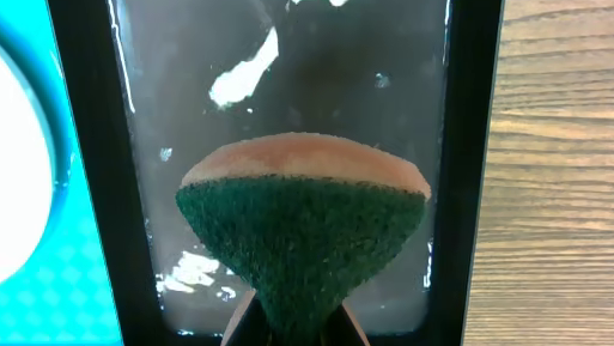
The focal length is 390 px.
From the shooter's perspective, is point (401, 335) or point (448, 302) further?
point (401, 335)

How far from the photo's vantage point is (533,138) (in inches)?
8.60

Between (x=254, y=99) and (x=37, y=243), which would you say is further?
(x=37, y=243)

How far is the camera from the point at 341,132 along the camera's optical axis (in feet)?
0.704

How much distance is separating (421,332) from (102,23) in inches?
10.23

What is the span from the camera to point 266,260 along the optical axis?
0.260 ft

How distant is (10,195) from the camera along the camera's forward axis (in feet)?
0.731

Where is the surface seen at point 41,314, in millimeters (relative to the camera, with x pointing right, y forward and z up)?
(-181, 260, -96)

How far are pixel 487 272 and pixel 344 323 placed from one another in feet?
0.691

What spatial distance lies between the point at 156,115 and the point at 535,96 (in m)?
0.207

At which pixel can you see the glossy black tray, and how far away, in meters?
(111,186), 0.202 meters

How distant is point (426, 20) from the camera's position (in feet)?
0.637

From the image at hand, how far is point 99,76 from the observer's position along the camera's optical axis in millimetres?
189

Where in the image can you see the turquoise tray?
(23, 293)

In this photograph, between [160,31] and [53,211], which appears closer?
[160,31]

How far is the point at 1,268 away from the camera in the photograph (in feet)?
0.789

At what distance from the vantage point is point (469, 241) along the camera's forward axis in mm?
197

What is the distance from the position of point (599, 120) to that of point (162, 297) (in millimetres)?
281

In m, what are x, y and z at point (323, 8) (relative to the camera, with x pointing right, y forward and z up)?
(0.008, 0.192, 0.082)
